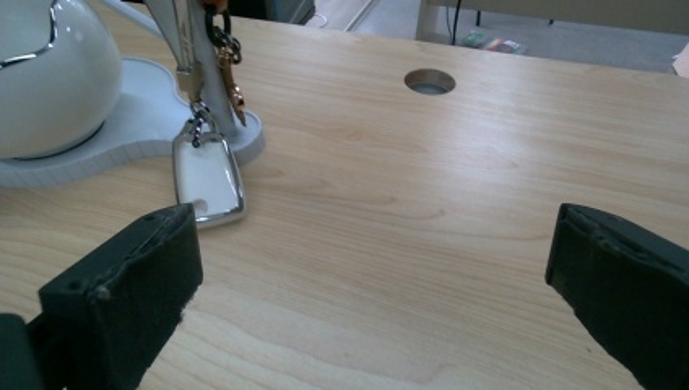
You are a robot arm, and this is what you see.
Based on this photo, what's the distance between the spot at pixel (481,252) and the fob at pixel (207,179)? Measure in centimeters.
17.7 centimeters.
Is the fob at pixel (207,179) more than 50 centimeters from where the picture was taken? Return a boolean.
False
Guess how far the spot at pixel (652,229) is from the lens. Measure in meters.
0.221 meters.
